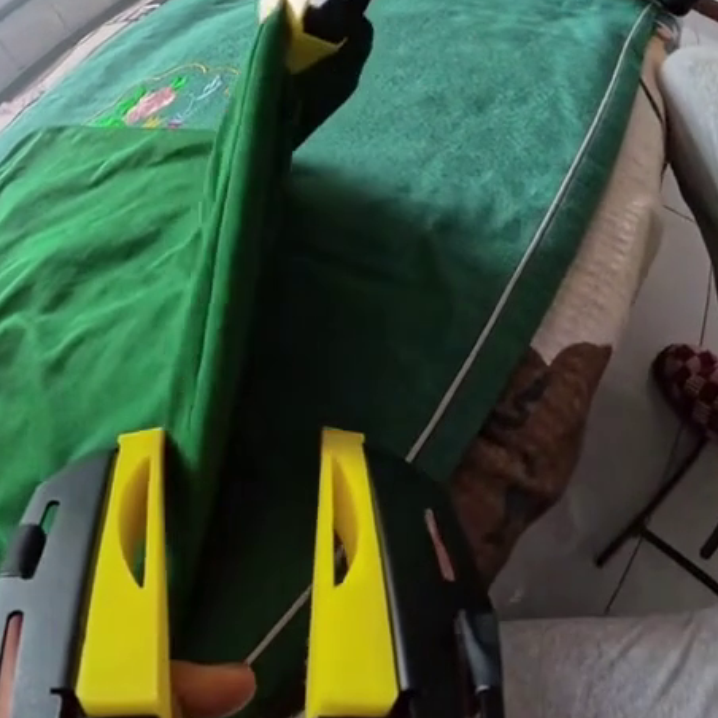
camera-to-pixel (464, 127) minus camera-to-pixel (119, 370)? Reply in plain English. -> Approximately 91 mm.
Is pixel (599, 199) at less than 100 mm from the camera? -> No
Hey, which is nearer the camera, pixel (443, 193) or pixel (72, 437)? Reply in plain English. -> Closer: pixel (72, 437)
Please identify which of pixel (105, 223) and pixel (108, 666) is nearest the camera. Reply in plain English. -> Pixel (108, 666) is in front.
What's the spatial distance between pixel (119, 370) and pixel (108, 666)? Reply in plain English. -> Roughly 229 mm in a straight line.
